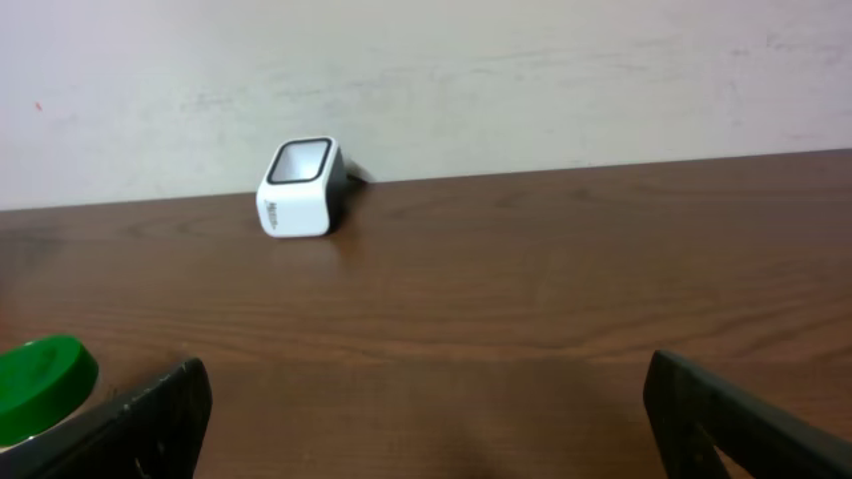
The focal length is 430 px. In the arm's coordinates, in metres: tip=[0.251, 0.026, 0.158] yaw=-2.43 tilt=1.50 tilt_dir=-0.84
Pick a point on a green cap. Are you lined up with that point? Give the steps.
Green cap: at (48, 370)
Spot straight below the gripper: below the picture
Gap right in the picture ~ -0.239 m
Gap up in the picture ~ 0.116 m
Picture right, in the arm's axes = (cos(yaw), sin(yaw)) = (cos(-2.43), sin(-2.43)) = (-0.757, -0.653)
Picture up, in the arm's axes = (-sin(yaw), cos(yaw)) = (0.653, -0.757)
Move = gap right * picture right + gap up * picture up = -0.239 * (-0.757, -0.653) + 0.116 * (0.653, -0.757) = (0.257, 0.068) m
New position = tip + move = (0.251, 0.026) + (0.257, 0.068) = (0.508, 0.094) m
Distance to move = sqrt(0.257**2 + 0.068**2) = 0.266 m
Lined up (within 0.02 m)? 0.266 >= 0.02, so no
